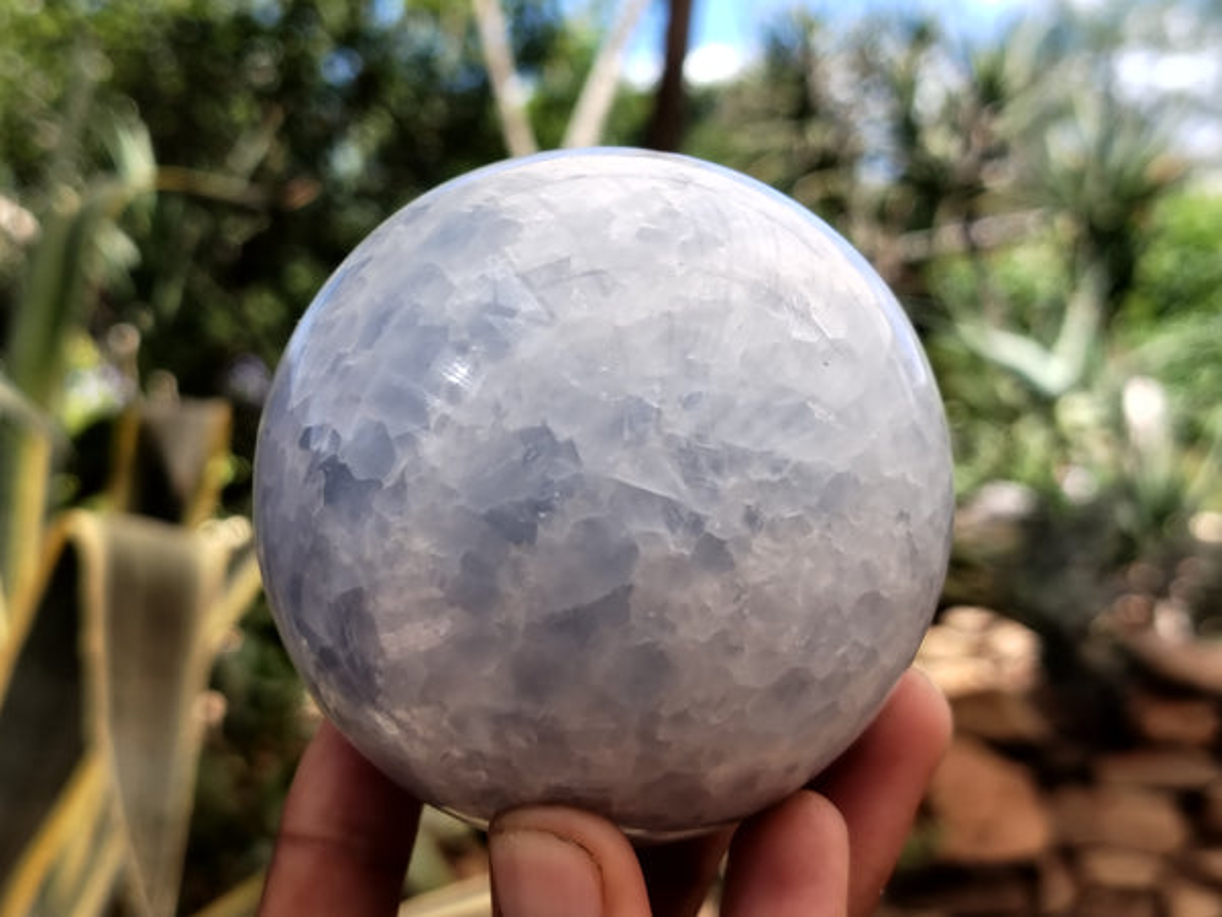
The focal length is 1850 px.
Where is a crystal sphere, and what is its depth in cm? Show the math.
Position in the image: (603, 494)
Edge pixels: (255, 488), (952, 494)
Size in the image = sqrt((952 - 255)**2 + (494 - 488)**2) = 697 px
True size ~ 8.5 cm
Depth = focal length * true size / size in the image = 1850 * 8.5 / 697 = 22.6 cm
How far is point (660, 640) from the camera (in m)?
0.222
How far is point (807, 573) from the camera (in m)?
0.225
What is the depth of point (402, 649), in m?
0.226
